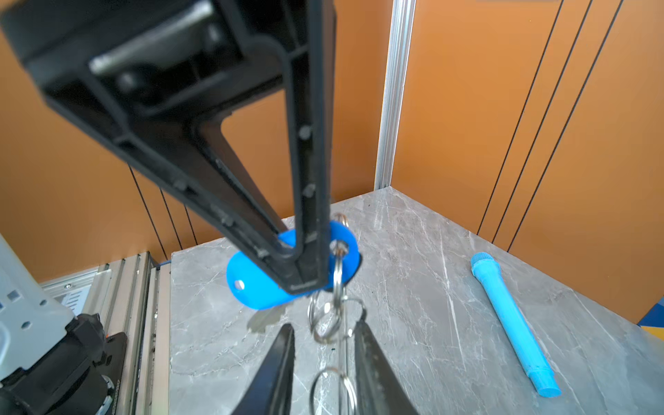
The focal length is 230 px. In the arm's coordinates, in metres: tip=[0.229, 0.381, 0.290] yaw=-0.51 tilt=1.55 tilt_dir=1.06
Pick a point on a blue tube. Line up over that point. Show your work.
Blue tube: pixel (510, 320)
Going straight down, the gripper lands at: (321, 333)
Error right in the image ≈ 0.307 m
Error up in the image ≈ 0.189 m
Image right, in the arm's axes = (cos(yaw), sin(yaw)) = (cos(-0.51), sin(-0.51)) = (0.873, -0.488)
Image up, in the arm's axes = (-sin(yaw), cos(yaw)) = (0.488, 0.873)
Move = error right × image right + error up × image up = 0.307 × (0.873, -0.488) + 0.189 × (0.488, 0.873) = (0.360, 0.015) m
Goal = tip + move = (0.229, 0.381) + (0.360, 0.015) = (0.589, 0.396) m
Length of the move = √(0.360² + 0.015²) = 0.360 m
Lined up before the move (within 0.02 m)? 0.360 ≥ 0.02, so no
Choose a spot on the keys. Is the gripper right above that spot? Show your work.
Keys: pixel (251, 287)
Going straight down, the gripper lands at: (321, 333)
Error right in the image ≈ -0.024 m
Error up in the image ≈ 0.000 m
Image right, in the arm's axes = (cos(yaw), sin(yaw)) = (cos(-0.51), sin(-0.51)) = (0.873, -0.488)
Image up, in the arm's axes = (-sin(yaw), cos(yaw)) = (0.488, 0.873)
Move = error right × image right + error up × image up = -0.024 × (0.873, -0.488) + 0.000 × (0.488, 0.873) = (-0.021, 0.012) m
Goal = tip + move = (0.229, 0.381) + (-0.021, 0.012) = (0.208, 0.393) m
Length of the move = √((-0.021)² + 0.012²) = 0.024 m
Lined up (within 0.02 m)? 0.024 ≥ 0.02, so no
